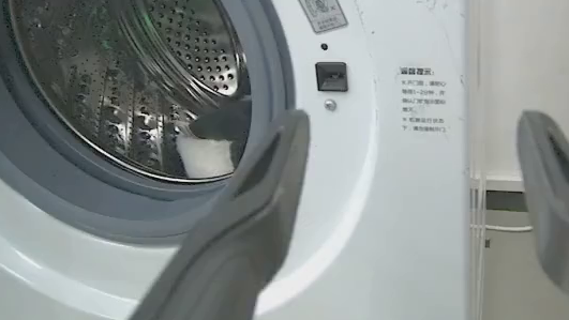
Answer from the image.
> Say the depth of pixel 560,315. [centimeters] Just the number.
72.2
> From the camera, how far is pixel 136,192 (centimeters)? Just the number.
58.9
> Pixel 469,316 is how far from the camera (centimeters)? Just the number.
41.2
> what depth is pixel 352,43 at
[centimeters] Just the number.
35.2
> Pixel 92,280 is how far from pixel 151,2 (centimeters)? Just the number.
31.5
> Pixel 151,2 — depth (centimeters)? Just the number.
65.3
> what depth is pixel 92,280 at
[centimeters] Just the number.
58.0
> What distance separates pixel 11,180 from the camera (centimeters)? Just the number.
55.5
